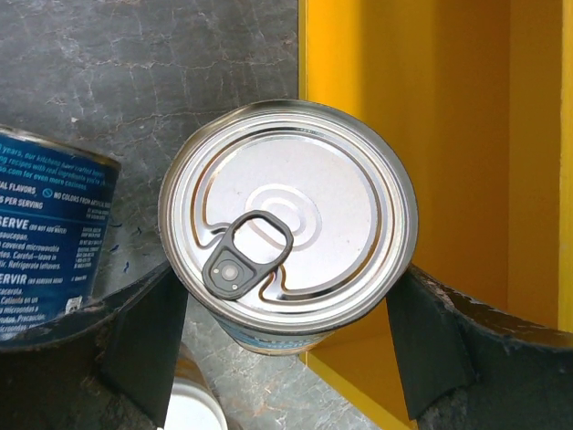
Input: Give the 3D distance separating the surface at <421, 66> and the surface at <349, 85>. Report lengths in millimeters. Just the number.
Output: 78
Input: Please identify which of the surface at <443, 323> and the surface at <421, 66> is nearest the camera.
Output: surface at <443, 323>
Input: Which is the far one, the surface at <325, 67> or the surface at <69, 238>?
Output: surface at <325, 67>
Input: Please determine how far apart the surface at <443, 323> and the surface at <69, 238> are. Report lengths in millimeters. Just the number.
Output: 141
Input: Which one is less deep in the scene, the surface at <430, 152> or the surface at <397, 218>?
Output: surface at <397, 218>
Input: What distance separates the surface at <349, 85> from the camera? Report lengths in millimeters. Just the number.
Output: 270
